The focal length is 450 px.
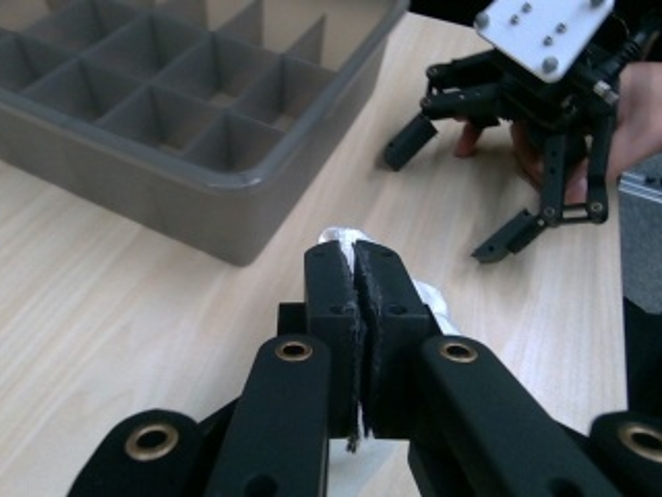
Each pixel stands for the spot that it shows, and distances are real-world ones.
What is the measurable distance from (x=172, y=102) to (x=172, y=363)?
6.61 inches

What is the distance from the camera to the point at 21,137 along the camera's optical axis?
25.0cm

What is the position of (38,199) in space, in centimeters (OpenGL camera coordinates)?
(-18.9, 3.1, -27.9)

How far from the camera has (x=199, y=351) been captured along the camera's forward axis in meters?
0.232

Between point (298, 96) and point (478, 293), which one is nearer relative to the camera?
point (478, 293)

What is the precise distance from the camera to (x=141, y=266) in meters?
0.259

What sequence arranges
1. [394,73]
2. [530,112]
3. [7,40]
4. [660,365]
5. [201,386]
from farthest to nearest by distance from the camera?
[394,73], [660,365], [7,40], [530,112], [201,386]

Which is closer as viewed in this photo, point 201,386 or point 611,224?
point 201,386

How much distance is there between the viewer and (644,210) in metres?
1.316

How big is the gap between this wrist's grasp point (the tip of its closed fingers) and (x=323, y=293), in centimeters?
2.8

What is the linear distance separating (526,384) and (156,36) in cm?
36.2

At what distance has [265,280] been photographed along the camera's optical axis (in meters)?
0.262

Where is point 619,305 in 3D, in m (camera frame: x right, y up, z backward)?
(0.174, -0.034, -0.279)

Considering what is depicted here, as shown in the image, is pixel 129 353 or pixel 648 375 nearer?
pixel 129 353

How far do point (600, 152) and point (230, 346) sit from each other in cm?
22.4

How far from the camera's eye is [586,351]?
258 mm

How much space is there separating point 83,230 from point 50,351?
0.079 m

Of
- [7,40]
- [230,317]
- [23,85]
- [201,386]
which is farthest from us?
[23,85]

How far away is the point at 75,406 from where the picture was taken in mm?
208

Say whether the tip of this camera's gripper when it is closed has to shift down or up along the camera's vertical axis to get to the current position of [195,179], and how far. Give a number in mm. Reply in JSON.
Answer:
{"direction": "up", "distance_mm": 38}

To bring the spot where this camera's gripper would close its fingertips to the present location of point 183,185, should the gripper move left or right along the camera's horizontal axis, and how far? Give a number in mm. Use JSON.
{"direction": "left", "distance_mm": 76}

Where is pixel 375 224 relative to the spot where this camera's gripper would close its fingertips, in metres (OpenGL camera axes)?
(0.025, 0.023, -0.184)

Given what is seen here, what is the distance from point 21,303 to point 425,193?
0.849 feet

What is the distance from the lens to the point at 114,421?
0.676 ft

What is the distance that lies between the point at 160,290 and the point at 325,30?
251mm

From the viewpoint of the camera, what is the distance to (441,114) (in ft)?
1.003

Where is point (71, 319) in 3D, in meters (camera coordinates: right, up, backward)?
(-0.140, -0.038, -0.233)
